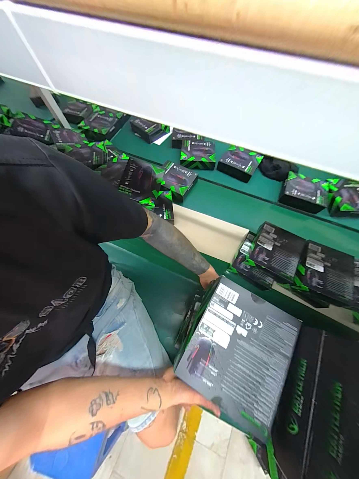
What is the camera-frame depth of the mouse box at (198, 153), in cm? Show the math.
Opposite edges: (180, 155), (215, 155)
Real size across the view ≈ 18.5 cm
Size in pixels = 215 - 180 = 35 px
Focal length ≈ 150 px
Distance from the camera = focal length · real size / size in pixels = 150 · 18.5 / 35 = 79.3 cm
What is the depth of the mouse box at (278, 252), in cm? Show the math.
Opposite edges: (254, 241), (300, 259)
Real size across the view ≈ 18.6 cm
Size in pixels = √((300 - 254)² + (259 - 241)²) = 49 px
Distance from the camera = focal length · real size / size in pixels = 150 · 18.6 / 49 = 56.9 cm
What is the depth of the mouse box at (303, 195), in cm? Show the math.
Opposite edges: (281, 187), (328, 200)
Real size across the view ≈ 22.7 cm
Size in pixels = √((328 - 281)² + (200 - 187)²) = 49 px
Distance from the camera = focal length · real size / size in pixels = 150 · 22.7 / 49 = 69.5 cm
